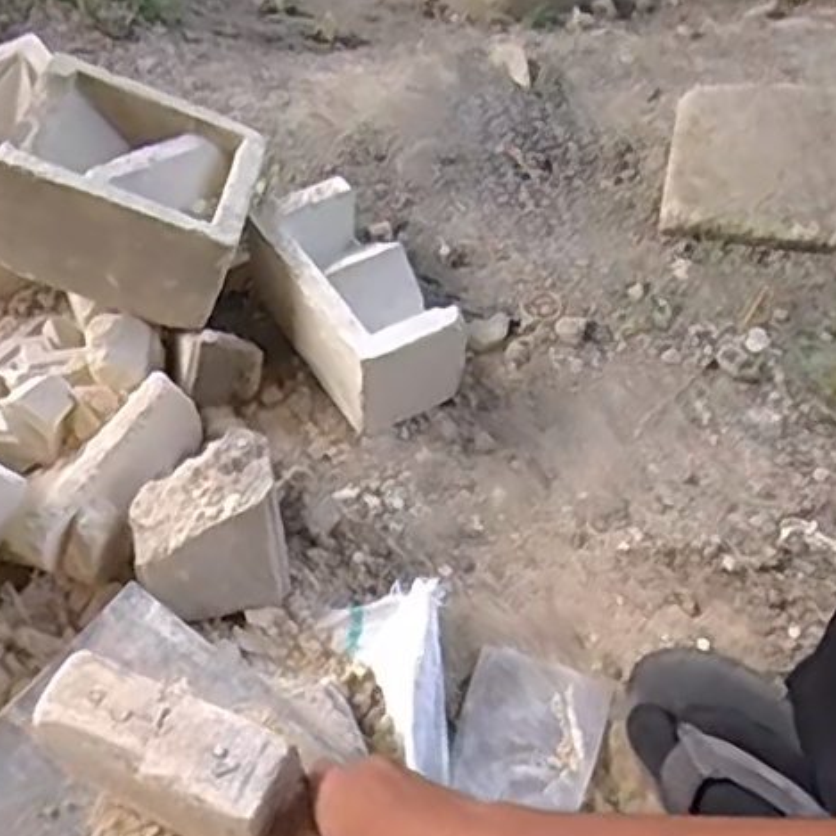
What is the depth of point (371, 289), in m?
0.861
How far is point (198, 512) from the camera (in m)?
0.744
